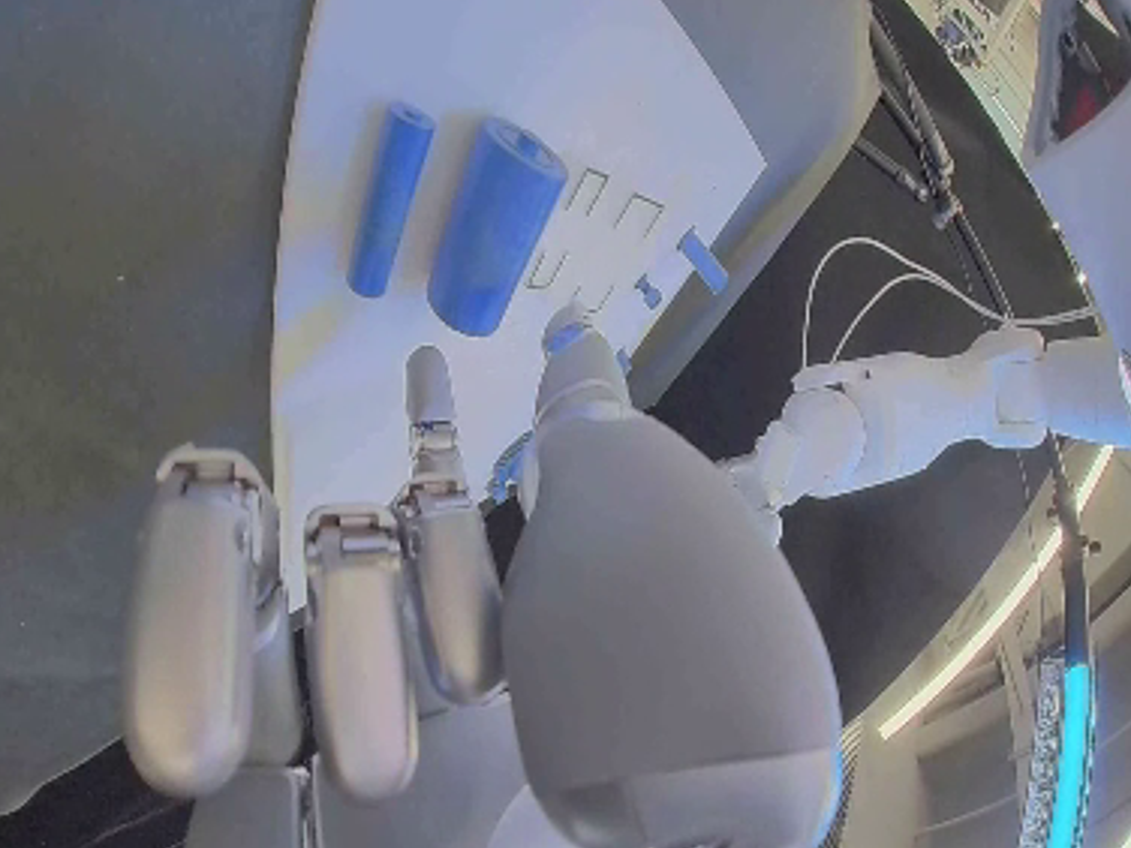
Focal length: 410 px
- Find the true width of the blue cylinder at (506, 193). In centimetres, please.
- I'd put it at 3.0 cm.
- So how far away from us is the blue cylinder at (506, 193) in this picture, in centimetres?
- Looks like 12.1 cm.
